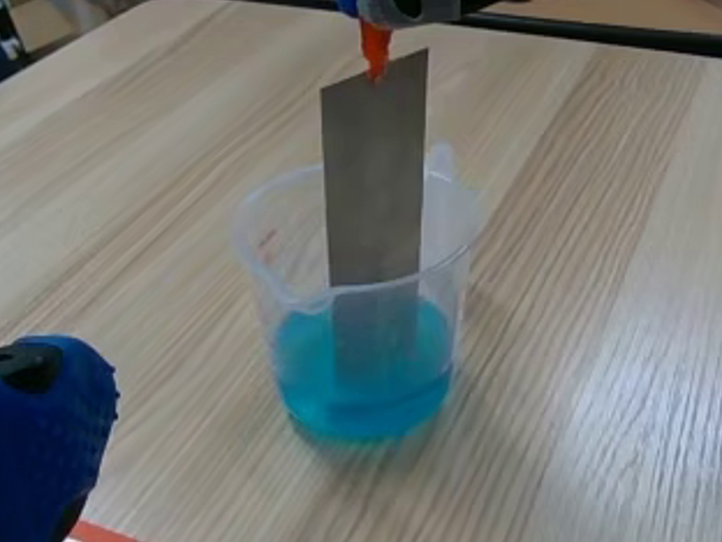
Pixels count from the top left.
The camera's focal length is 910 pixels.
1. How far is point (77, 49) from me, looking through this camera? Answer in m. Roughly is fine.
Point (77, 49) sits about 0.74 m away.
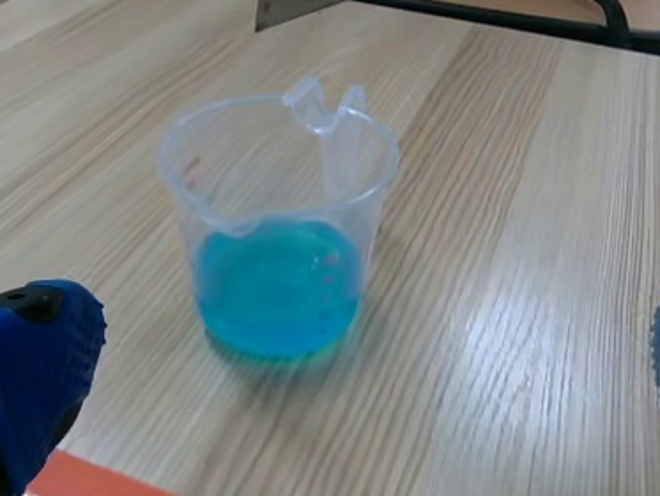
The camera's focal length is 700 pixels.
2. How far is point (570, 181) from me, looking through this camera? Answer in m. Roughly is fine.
Point (570, 181) sits about 0.43 m away.
